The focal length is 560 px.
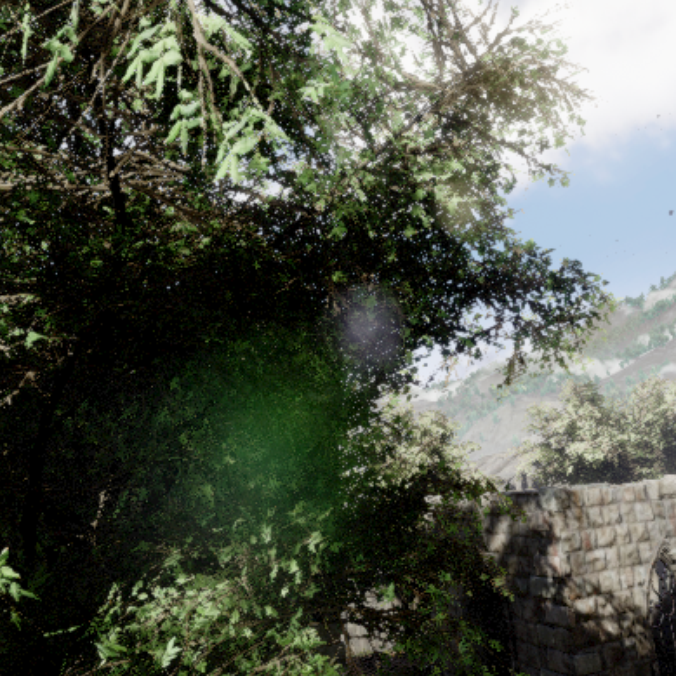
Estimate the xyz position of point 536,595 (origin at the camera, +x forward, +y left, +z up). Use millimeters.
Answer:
(12206, -4326, -5382)

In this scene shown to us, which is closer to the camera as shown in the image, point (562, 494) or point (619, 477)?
point (562, 494)

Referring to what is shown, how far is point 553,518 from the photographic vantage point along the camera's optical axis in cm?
1185

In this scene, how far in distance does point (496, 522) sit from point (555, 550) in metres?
2.13

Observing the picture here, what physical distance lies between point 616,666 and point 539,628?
1.56 m

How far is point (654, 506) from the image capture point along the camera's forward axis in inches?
502

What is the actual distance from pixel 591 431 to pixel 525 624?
1055 centimetres

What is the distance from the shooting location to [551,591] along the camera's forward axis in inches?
463

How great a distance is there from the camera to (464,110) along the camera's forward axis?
14.7 ft

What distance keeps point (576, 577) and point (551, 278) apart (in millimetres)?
9102

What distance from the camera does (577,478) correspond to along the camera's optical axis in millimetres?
23755

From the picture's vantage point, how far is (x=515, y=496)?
13.1 metres

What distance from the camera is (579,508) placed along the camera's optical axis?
12058mm

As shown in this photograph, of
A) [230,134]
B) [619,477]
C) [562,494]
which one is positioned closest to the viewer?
[230,134]

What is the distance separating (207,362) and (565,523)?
10360 millimetres

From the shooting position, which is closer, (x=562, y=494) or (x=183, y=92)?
(x=183, y=92)

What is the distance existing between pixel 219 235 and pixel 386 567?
2.62m

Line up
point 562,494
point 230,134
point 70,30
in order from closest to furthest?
point 230,134, point 70,30, point 562,494

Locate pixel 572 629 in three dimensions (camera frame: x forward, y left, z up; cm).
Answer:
(1131, -473, -568)

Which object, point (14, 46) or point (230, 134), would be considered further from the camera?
point (14, 46)

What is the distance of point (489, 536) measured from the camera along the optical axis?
1406 centimetres

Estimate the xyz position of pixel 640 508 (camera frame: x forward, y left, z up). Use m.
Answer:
(12.59, -7.06, -3.89)

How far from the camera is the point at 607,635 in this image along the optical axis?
37.8ft
